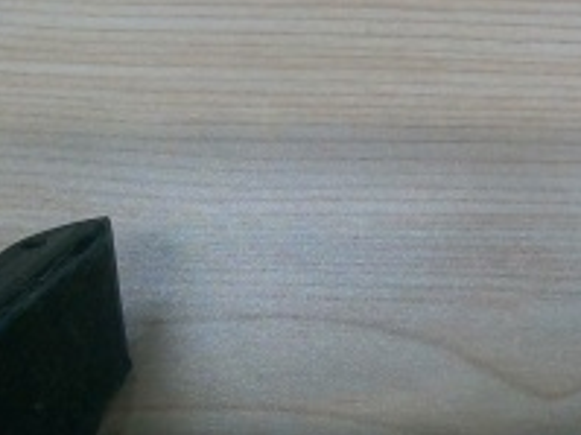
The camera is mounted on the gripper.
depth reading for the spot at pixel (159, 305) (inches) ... 5.2
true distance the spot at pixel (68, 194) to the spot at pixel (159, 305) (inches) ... 1.3
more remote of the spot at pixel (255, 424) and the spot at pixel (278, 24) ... spot at pixel (278, 24)
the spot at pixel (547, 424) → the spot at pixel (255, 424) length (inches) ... 2.2
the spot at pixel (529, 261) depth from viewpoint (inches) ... 5.1
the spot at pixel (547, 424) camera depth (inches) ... 4.6
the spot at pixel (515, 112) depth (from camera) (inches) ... 5.6
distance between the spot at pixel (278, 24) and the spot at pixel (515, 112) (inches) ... 2.4
